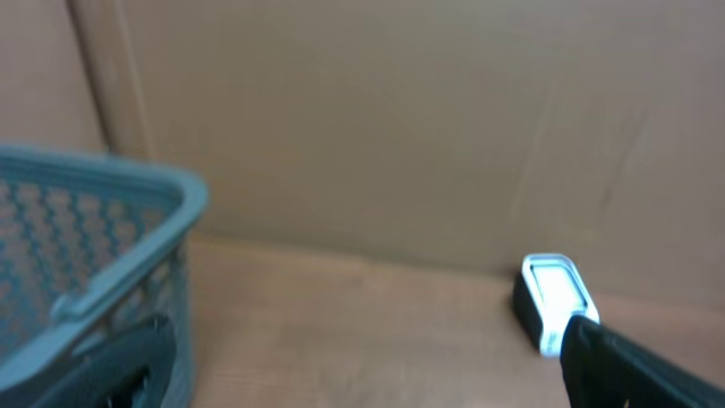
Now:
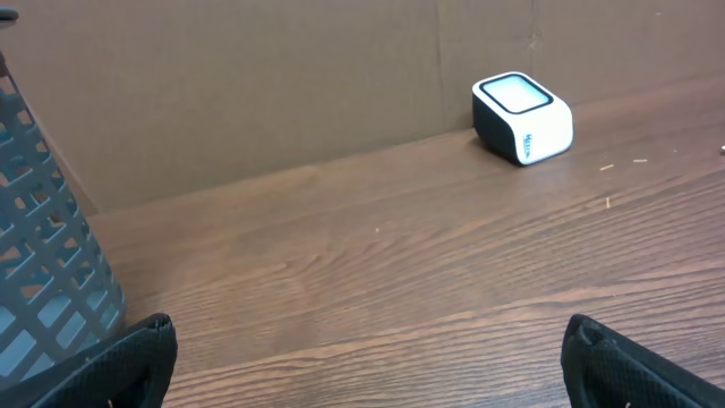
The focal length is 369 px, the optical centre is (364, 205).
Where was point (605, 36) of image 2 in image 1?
[655, 250]
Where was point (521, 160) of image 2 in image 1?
[542, 351]
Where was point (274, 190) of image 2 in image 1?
[324, 280]
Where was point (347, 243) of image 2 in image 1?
[374, 378]
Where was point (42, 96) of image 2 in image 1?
[161, 131]
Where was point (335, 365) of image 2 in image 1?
out of view
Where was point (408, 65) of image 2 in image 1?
[474, 213]
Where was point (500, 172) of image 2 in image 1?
[520, 350]
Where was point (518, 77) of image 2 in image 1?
[564, 269]
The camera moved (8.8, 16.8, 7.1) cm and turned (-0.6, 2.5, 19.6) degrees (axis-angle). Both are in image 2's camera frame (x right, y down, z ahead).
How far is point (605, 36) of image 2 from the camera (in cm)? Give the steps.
Same point in image 1: (655, 250)
Lens distortion: small
Corrected for the turn = (655, 250) rotated by (0.6, -2.5, -19.6) degrees = (628, 151)
Shift in y = 151 - 36 = 115 px
Pixels from centre = 151 - 205 = -54 px
Depth = (focal length * move down - pixels from centre * move ahead) / shift = (369 * 16.8 - (-54) * 7.1) / 115 = (6199.2 - (-383.4)) / 115 = 6582.6 / 115 = 57.2 cm
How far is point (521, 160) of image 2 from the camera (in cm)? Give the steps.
Same point in image 1: (542, 351)
Lens distortion: small
Corrected for the turn = (542, 351) rotated by (0.6, -2.5, -19.6) degrees = (559, 280)
Shift in y = 280 - 160 = 120 px
Pixels from centre = 280 - 205 = 75 px
Depth = (focal length * move down - pixels from centre * move ahead) / shift = (369 * 16.8 - 75 * 7.1) / 120 = (6199.2 - 532.5) / 120 = 5666.7 / 120 = 47.2 cm
